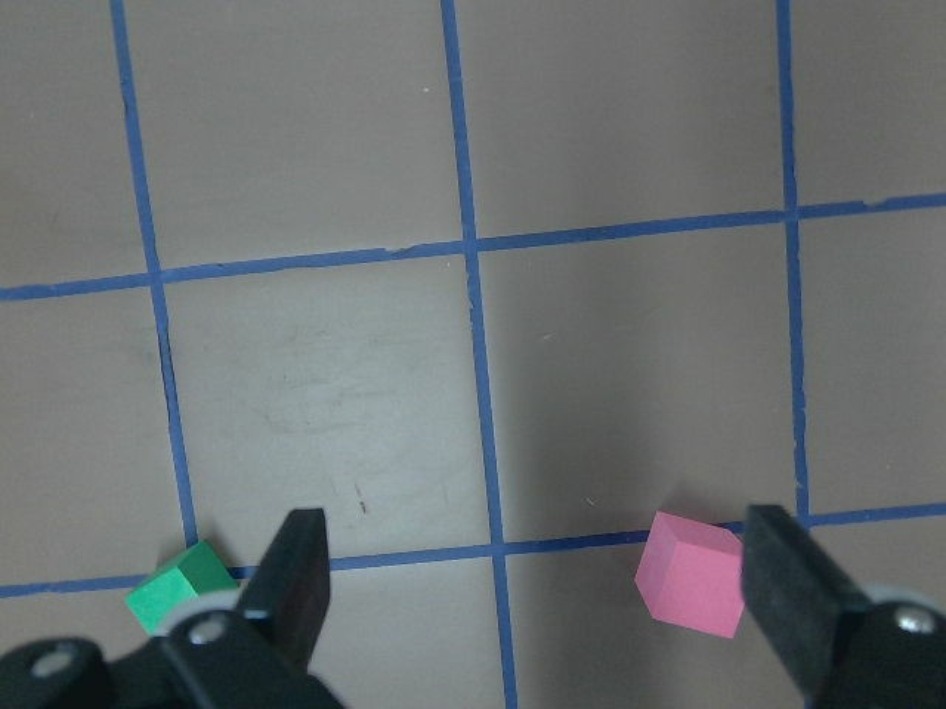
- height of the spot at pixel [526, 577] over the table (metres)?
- 0.000 metres
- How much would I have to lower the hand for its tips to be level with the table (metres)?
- 0.362 metres
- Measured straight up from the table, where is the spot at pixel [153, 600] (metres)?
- 0.045 metres
